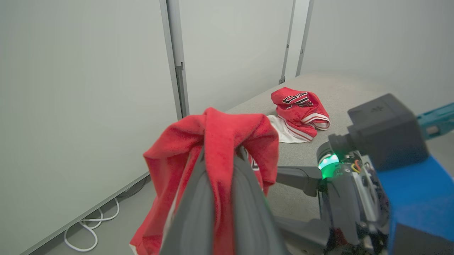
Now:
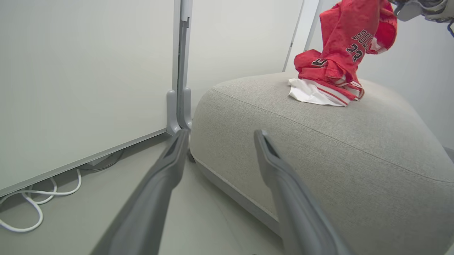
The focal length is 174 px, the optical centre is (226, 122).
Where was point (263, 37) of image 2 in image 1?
[256, 51]
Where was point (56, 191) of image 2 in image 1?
[102, 217]
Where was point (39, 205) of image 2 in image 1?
[92, 230]
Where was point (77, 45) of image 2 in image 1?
[101, 114]
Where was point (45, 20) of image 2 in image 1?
[75, 105]
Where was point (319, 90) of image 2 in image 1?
[288, 129]
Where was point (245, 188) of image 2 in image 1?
hidden
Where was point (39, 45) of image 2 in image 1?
[75, 123]
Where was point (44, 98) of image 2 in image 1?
[85, 157]
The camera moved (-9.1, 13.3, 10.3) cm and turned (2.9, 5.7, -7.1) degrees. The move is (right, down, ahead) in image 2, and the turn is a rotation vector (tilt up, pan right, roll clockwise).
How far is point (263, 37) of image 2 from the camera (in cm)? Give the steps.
Same point in image 1: (256, 51)
Lens distortion: small
Corrected for the turn = (256, 51) rotated by (-2.9, -5.7, 7.1) degrees = (246, 65)
Parallax in y = 65 - 37 = 28 px
Pixels from centre = 65 - 122 = -57 px
Depth = (focal length × move down - pixels from centre × move ahead) / parallax = (174 × 13.3 - (-57) × 10.3) / 28 = (2314.2 - (-587.1)) / 28 = 2901.3 / 28 = 103.6 cm
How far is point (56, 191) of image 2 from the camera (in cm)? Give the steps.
Same point in image 1: (102, 217)
Lens distortion: too large to triangulate
Estimated depth ≈ 47.3 cm
